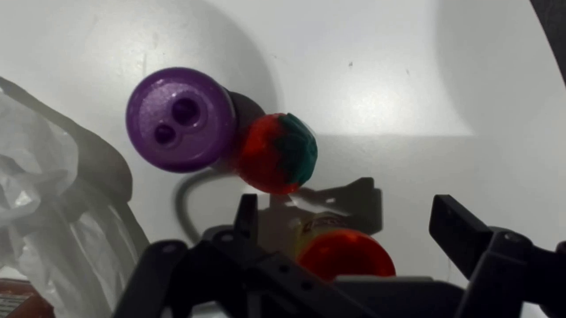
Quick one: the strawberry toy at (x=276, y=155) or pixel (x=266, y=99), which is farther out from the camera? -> pixel (x=266, y=99)
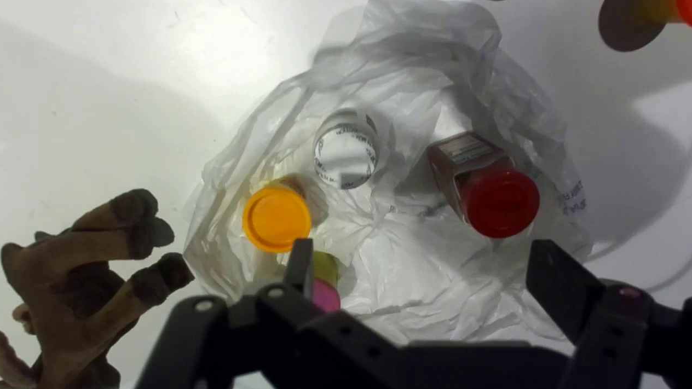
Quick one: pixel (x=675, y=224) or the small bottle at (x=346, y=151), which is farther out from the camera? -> pixel (x=675, y=224)
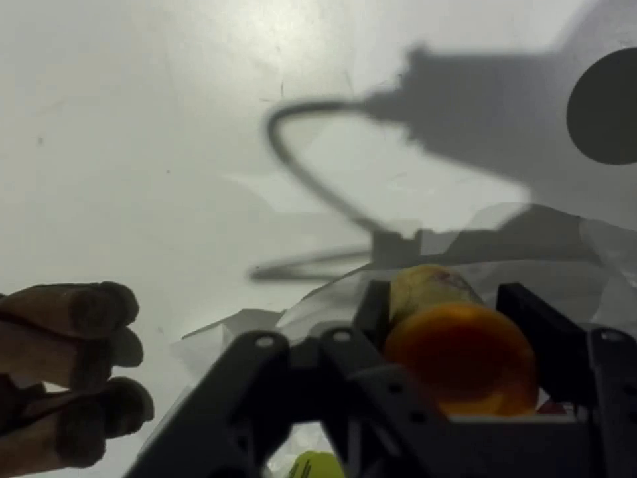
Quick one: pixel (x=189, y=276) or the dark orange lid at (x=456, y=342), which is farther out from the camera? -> pixel (x=189, y=276)
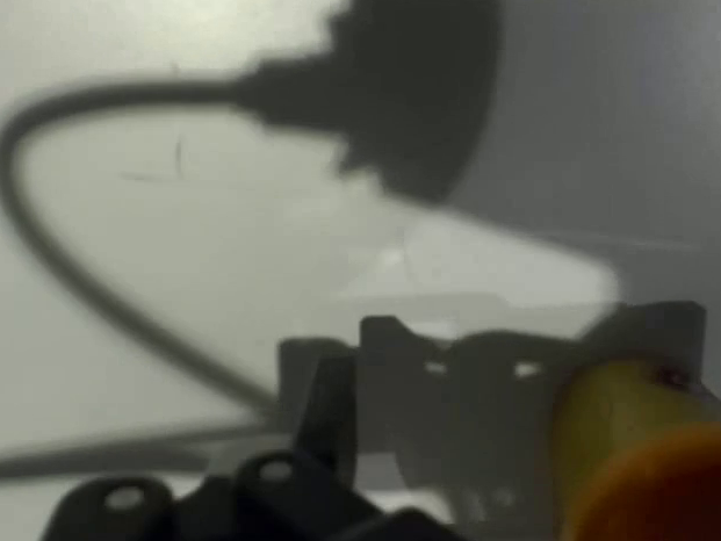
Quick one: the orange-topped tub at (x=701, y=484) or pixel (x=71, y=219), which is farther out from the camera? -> pixel (x=71, y=219)
